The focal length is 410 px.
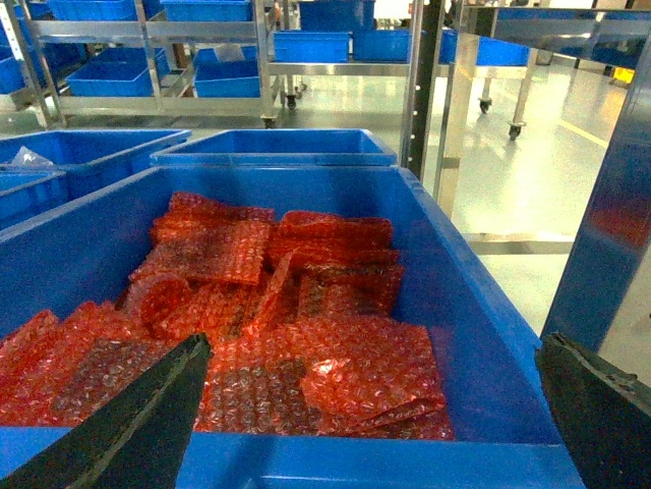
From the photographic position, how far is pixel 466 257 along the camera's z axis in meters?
0.271

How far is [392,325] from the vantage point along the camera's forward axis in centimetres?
32.2

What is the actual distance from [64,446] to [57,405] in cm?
20.9

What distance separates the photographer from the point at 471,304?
23.0 cm

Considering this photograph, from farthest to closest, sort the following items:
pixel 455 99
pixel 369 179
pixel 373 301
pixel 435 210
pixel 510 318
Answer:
pixel 455 99 > pixel 369 179 > pixel 373 301 > pixel 435 210 > pixel 510 318

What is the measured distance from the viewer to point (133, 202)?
0.468 meters

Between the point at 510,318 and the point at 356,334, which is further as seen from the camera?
the point at 356,334

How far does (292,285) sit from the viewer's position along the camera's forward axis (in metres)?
0.401

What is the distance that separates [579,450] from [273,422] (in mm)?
180

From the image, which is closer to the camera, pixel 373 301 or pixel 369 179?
pixel 373 301

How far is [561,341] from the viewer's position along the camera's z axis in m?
0.095

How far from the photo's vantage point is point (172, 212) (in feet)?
1.706

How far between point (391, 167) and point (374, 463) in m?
0.477

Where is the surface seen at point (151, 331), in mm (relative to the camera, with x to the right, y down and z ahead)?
(-147, 63, 328)

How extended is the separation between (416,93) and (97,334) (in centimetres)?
68.7

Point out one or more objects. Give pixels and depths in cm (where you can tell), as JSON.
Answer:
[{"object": "glossy floor", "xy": [509, 172]}, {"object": "bag-filled bin", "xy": [407, 463], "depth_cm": 12.3}, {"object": "bags", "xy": [263, 326], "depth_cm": 32.7}]

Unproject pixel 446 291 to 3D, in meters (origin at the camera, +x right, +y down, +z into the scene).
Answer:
(0.078, 0.027, 0.280)

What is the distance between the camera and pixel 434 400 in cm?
25.4
